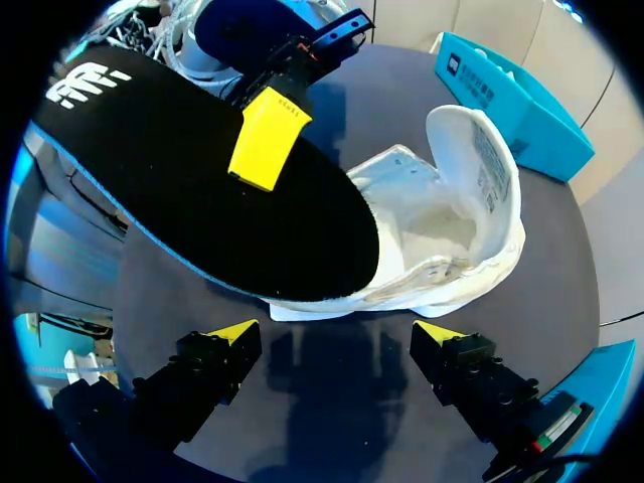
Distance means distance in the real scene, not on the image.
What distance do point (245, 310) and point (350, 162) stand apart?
21.7 centimetres

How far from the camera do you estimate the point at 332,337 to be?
7.45 inches

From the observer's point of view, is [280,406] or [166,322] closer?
[280,406]

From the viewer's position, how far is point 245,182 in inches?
2.96

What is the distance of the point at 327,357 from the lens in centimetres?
18.2

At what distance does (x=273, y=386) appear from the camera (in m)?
0.171

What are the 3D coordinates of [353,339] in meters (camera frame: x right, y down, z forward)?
(0.016, 0.088, 0.188)

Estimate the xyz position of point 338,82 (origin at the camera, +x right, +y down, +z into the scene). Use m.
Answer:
(0.004, -0.344, 0.343)

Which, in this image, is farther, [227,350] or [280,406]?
[280,406]

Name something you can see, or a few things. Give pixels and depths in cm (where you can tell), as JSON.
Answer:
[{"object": "insole", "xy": [182, 192], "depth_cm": 5.3}, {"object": "shoe", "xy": [453, 231]}]

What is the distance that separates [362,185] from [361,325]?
12.8 centimetres

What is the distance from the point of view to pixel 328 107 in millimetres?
306

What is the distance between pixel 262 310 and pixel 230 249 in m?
0.151

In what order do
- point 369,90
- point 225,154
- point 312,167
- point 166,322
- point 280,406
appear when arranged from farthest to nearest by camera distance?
point 369,90 > point 166,322 > point 280,406 > point 312,167 > point 225,154

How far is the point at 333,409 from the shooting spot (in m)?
0.163

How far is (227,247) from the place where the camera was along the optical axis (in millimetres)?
65

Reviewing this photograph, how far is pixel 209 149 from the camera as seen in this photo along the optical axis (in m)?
0.062

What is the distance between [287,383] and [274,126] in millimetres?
210
